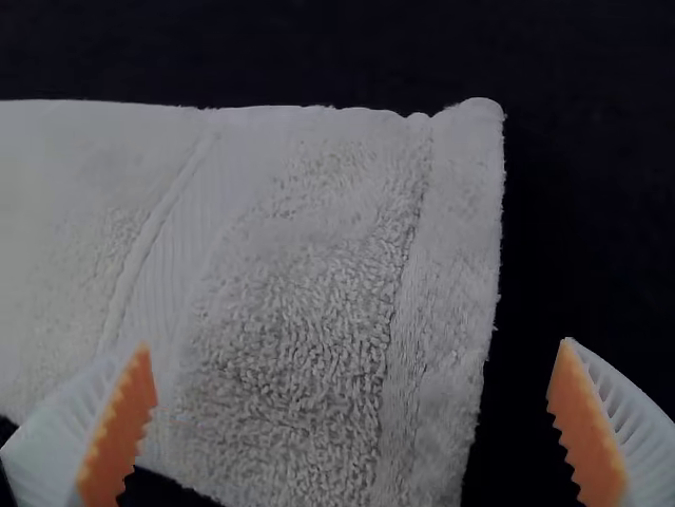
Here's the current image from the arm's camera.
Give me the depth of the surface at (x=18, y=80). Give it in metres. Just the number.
0.236
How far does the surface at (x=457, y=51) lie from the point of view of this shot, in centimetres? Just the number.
17.8
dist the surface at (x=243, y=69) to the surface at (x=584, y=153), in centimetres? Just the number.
12.1
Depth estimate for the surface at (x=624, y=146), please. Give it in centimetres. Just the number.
15.5
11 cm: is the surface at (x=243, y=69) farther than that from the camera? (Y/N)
Y
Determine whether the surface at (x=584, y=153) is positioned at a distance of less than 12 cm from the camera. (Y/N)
N
